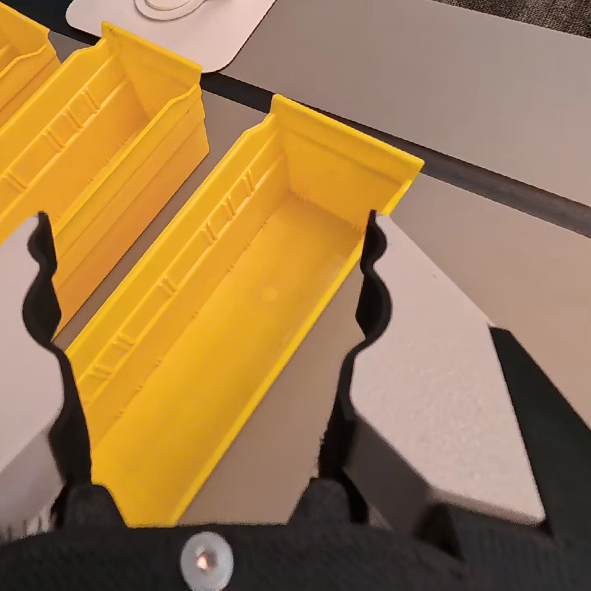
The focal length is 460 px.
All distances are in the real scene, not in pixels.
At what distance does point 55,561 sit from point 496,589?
1.94 inches

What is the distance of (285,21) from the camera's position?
17.35 inches

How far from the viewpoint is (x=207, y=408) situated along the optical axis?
337mm

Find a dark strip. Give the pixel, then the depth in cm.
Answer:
(580, 212), 37.4 cm

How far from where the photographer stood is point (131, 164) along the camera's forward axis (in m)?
0.297

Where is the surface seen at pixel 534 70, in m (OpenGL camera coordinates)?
(0.196, 0.196, -0.410)

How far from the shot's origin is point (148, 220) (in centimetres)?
37.1

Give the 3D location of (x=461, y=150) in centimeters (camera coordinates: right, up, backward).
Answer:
(12.9, 12.3, -39.2)

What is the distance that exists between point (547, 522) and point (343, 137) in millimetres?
257

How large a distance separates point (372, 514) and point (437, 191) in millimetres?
336

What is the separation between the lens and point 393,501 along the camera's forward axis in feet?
0.243

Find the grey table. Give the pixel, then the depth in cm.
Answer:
(553, 349), 34.8 cm

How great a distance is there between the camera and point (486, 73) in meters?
0.411

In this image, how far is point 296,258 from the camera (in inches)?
14.41

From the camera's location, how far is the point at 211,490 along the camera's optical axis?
1.068 feet

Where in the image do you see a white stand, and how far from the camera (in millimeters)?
(183, 7), 441 millimeters
